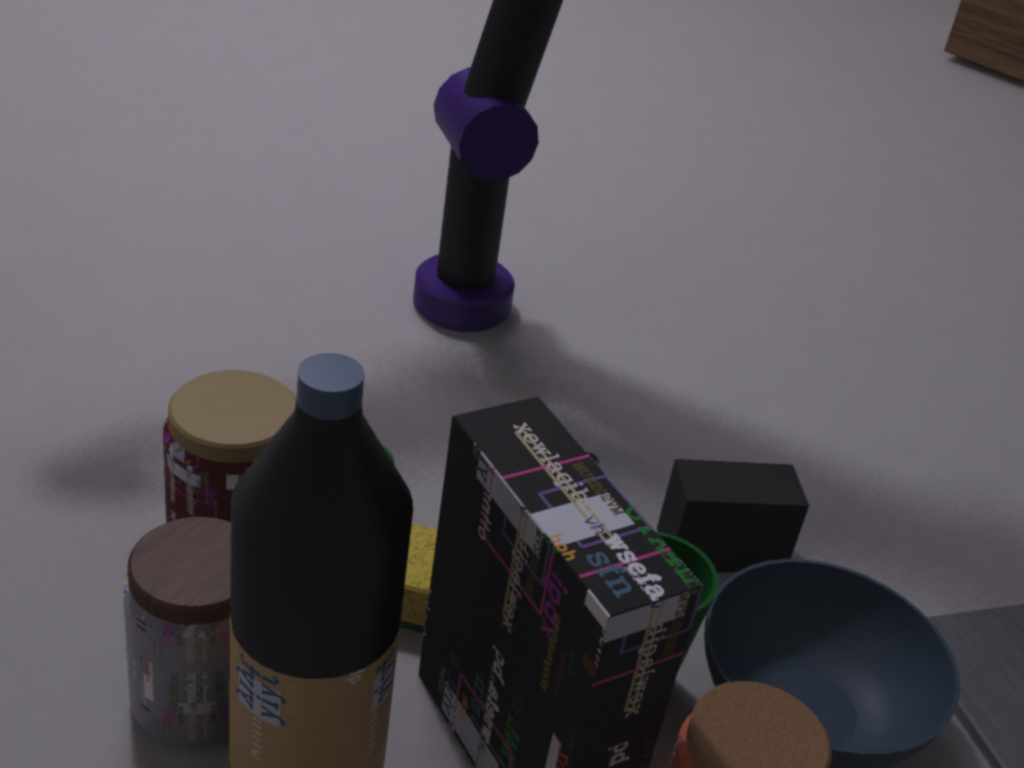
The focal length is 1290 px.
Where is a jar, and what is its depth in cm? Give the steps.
Pixel: (180, 630)
Edge pixels: (177, 520), (177, 743)
Span in pixels = 743 - 520 = 223 px
Actual span ≈ 13.4 cm
Distance = focal length × actual span / span in pixels = 1290 × 13.4 / 223 = 77.5 cm
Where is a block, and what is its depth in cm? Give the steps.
Pixel: (735, 510)
Edge pixels: (660, 513), (803, 520)
Span in pixels = √((803 - 660)² + (520 - 513)²) = 143 px
Actual span ≈ 10.6 cm
Distance = focal length × actual span / span in pixels = 1290 × 10.6 / 143 = 95.6 cm
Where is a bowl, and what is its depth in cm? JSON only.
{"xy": [837, 655], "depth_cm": 90.1}
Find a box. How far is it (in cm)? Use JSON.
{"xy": [548, 601], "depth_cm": 66.6}
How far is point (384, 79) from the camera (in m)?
1.62
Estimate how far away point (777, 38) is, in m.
1.94
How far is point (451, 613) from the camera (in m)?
0.78
